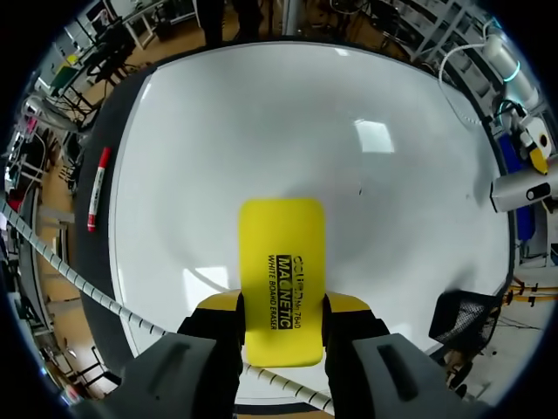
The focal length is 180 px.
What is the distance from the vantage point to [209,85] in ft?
0.692

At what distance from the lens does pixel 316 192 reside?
190 mm

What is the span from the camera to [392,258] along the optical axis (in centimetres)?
18.3

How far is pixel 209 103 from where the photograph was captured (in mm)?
205

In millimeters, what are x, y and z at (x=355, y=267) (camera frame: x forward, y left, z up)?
(180, -76, -57)

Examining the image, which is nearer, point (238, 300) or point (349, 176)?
point (238, 300)

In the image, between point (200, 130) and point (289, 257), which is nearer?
point (289, 257)

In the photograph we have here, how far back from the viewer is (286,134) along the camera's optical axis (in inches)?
7.87

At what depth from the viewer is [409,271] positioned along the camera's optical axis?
0.181 m

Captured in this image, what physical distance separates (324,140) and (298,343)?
0.201 metres

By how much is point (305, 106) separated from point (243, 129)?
8.6cm

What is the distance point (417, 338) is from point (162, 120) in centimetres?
48.8

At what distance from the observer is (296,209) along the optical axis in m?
0.097

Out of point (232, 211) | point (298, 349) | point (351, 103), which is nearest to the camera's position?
point (298, 349)

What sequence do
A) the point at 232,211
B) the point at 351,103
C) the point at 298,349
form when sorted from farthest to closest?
the point at 351,103 > the point at 232,211 > the point at 298,349

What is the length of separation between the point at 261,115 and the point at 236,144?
0.162ft

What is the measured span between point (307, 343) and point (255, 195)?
144 millimetres

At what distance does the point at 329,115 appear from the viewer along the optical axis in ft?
0.679

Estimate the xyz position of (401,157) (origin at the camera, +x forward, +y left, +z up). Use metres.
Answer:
(0.203, -0.159, 0.076)

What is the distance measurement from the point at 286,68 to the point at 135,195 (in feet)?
0.930

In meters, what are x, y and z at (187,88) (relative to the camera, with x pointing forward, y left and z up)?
(0.210, 0.150, 0.196)

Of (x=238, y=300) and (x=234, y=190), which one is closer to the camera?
(x=238, y=300)

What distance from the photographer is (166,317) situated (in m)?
0.161
